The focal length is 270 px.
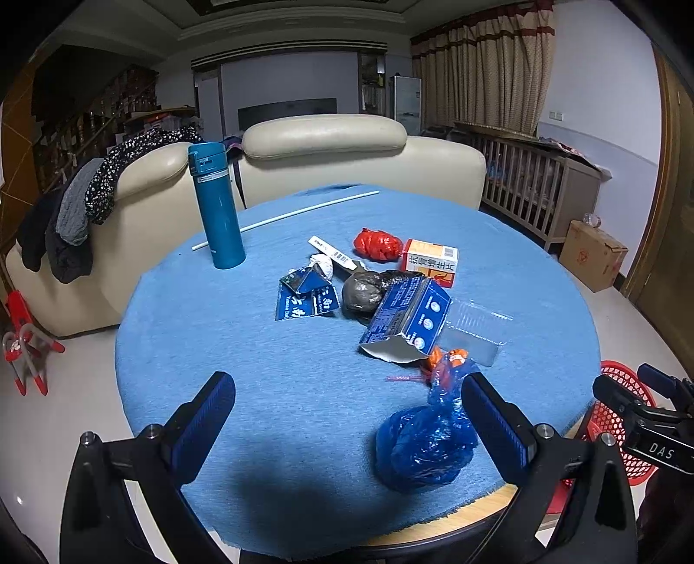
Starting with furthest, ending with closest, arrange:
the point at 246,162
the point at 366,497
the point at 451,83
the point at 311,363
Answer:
the point at 451,83 > the point at 246,162 > the point at 311,363 > the point at 366,497

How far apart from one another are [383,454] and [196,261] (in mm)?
529

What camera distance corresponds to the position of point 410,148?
2.736 ft

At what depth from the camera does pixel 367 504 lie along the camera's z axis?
6.87 inches

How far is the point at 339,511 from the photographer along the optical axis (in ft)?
0.56

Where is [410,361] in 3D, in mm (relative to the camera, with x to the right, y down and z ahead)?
(69, 69, 274)

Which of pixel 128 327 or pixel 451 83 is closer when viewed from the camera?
pixel 128 327

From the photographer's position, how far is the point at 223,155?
37.5 centimetres

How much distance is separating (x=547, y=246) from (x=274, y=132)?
1975 mm

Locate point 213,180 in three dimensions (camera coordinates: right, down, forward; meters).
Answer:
(-0.226, -0.198, 0.382)

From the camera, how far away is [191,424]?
0.223 feet

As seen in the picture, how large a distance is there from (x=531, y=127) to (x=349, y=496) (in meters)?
3.25

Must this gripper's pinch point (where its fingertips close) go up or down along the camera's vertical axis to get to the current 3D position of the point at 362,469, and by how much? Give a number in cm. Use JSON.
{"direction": "down", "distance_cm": 11.9}

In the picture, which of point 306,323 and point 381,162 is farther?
point 381,162

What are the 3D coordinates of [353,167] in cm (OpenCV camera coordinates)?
(2.4, -44.2, 83.2)

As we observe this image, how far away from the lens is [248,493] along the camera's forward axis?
0.584 feet

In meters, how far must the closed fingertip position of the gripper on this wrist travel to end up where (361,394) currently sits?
0.15

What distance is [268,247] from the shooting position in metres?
0.54

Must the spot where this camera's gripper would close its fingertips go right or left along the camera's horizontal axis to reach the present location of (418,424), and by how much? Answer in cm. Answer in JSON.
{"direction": "right", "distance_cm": 4.5}

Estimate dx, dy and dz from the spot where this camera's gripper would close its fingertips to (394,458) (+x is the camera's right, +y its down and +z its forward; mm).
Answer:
(31, 69, 17)

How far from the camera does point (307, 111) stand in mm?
3749

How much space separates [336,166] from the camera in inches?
32.37

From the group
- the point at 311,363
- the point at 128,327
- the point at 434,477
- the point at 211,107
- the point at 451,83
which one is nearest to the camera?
the point at 434,477

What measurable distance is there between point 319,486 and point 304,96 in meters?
5.01

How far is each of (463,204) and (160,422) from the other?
44.63 inches

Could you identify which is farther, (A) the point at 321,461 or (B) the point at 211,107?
(B) the point at 211,107

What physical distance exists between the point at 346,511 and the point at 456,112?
4.32 metres
